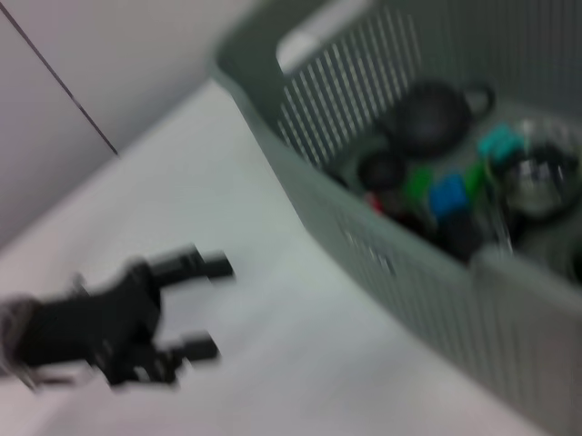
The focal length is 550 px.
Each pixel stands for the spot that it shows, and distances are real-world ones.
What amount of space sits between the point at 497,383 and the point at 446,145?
0.848 feet

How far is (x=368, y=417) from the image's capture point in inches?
16.68

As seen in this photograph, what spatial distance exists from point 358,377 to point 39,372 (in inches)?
9.83

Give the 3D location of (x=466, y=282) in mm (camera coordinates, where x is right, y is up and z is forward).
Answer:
(88, -33, 287)

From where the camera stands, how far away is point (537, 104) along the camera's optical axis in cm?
52.0

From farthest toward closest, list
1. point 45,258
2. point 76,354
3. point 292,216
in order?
point 45,258, point 292,216, point 76,354

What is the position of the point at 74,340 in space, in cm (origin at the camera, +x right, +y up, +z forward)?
(-16.1, -8.7, 40.3)

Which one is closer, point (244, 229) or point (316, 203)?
point (316, 203)

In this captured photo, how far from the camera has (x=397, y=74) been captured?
544 millimetres

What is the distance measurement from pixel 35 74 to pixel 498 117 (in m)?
0.56

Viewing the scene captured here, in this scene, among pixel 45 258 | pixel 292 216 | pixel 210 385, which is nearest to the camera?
pixel 210 385

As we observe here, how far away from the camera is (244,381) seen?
0.48m

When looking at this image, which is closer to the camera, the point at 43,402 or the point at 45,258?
the point at 43,402

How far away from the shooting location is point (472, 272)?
27.0 centimetres

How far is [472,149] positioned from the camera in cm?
54.9

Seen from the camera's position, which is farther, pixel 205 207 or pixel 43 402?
pixel 205 207

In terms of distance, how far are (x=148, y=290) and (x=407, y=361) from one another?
21.5 cm

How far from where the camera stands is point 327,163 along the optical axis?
0.57 metres

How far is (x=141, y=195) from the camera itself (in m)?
0.70

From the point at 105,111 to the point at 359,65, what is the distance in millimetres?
411

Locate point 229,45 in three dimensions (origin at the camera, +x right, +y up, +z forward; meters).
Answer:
(-0.053, 0.138, 0.436)

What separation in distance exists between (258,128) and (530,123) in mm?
285

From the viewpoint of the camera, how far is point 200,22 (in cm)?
77.5
